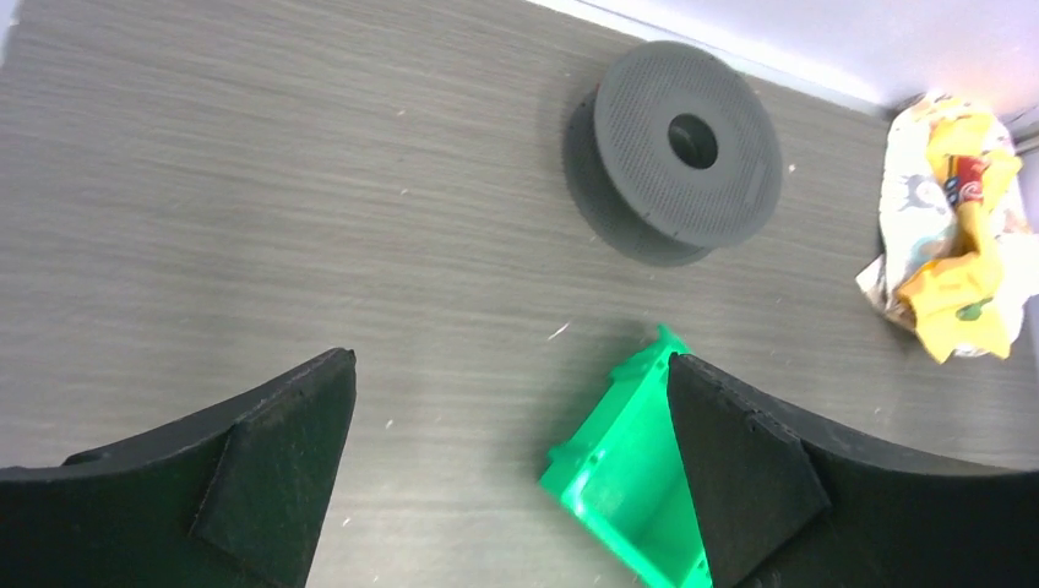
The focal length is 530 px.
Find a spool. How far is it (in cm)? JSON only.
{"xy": [673, 162], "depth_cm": 45.7}
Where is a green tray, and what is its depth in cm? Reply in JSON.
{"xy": [615, 477], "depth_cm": 44.7}
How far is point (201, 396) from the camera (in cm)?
36.1
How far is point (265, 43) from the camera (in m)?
0.426
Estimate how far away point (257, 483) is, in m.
0.093
